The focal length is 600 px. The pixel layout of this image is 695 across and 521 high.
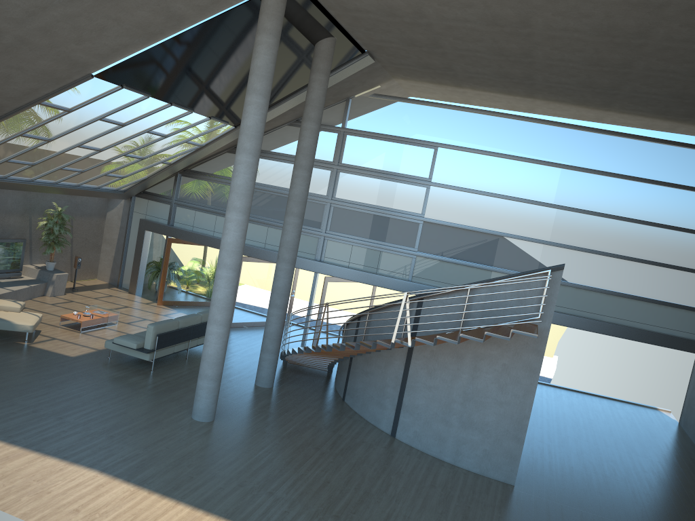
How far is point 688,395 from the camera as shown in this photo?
15.0 metres

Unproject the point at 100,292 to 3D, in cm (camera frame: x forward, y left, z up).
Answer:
(1757, 720, -92)

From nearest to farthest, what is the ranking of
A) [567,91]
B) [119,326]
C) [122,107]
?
[122,107]
[567,91]
[119,326]

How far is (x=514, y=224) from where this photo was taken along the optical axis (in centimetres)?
1465

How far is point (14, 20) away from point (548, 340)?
21.0 meters

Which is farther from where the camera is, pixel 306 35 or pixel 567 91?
pixel 567 91

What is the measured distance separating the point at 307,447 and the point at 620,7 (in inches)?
306

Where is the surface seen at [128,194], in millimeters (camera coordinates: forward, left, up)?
(17937, 6523, 1972)

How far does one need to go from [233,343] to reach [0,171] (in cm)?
648

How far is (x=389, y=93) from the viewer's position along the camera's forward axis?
631 inches

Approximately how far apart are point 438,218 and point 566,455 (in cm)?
621

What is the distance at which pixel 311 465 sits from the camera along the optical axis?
9009 mm

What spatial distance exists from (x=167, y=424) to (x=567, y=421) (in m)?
8.91

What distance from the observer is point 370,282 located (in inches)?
597

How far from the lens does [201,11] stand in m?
9.21

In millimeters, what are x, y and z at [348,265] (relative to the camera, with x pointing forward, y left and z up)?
(15593, -26, -132)

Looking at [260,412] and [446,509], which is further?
[260,412]

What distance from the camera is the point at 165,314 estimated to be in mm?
16390

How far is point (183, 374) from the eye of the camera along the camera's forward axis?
11.9 m

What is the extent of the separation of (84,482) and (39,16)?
615cm

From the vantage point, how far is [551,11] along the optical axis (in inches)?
334

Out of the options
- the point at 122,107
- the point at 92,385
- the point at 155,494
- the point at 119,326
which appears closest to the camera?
the point at 155,494

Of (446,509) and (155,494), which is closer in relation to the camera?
(155,494)
